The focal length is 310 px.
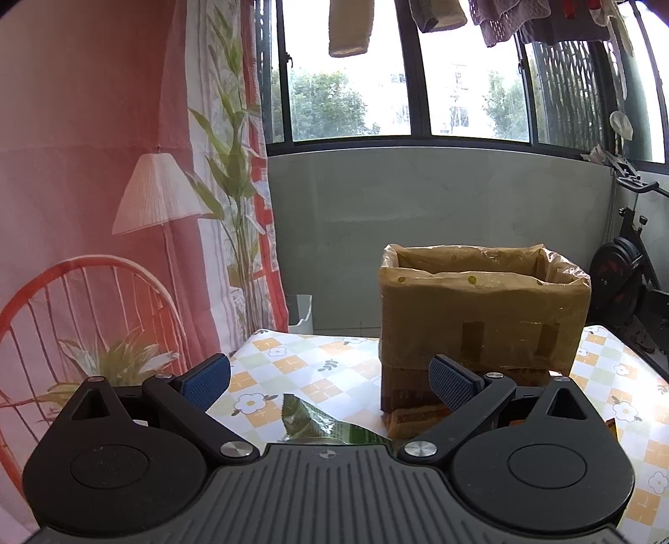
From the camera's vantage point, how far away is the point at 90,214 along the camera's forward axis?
0.988 ft

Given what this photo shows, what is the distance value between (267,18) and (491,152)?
1.53m

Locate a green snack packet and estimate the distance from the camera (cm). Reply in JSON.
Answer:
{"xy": [318, 423], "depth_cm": 28.7}

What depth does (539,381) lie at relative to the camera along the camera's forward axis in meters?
0.35

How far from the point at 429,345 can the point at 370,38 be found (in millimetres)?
1280

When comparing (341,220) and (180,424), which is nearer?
(180,424)

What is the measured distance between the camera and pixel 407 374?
40.5 cm

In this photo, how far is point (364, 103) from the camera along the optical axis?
151.7 cm

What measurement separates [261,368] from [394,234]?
1184 millimetres

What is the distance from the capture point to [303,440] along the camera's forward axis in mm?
270

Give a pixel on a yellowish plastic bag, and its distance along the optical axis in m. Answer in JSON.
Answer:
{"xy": [485, 255], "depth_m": 0.506}

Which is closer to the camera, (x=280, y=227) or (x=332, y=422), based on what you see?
(x=332, y=422)

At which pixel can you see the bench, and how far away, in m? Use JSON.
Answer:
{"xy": [293, 360], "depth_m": 0.619}

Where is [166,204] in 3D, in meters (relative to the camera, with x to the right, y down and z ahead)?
(-0.267, -0.131, 0.458)

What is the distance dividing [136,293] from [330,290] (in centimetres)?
135.1

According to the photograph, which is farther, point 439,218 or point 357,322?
point 357,322

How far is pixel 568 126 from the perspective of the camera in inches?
55.71

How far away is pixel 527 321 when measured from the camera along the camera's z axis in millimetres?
332

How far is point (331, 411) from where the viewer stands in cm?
46.6

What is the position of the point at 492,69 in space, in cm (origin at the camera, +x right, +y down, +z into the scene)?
(97.9, -127.7, 135.2)
